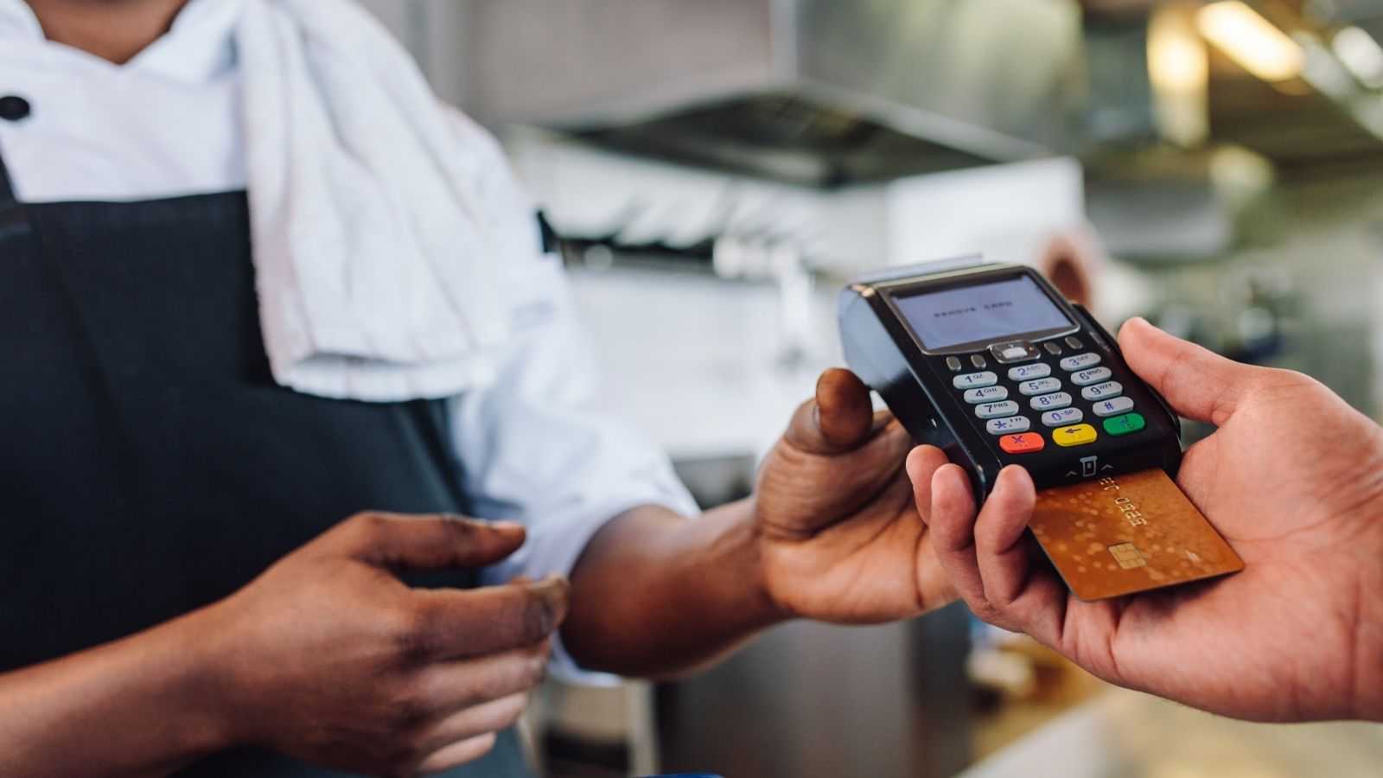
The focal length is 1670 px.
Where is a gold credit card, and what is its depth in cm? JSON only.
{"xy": [1129, 534], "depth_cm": 58.3}
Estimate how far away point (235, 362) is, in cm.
83.7
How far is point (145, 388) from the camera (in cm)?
80.1
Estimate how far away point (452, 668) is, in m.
0.718
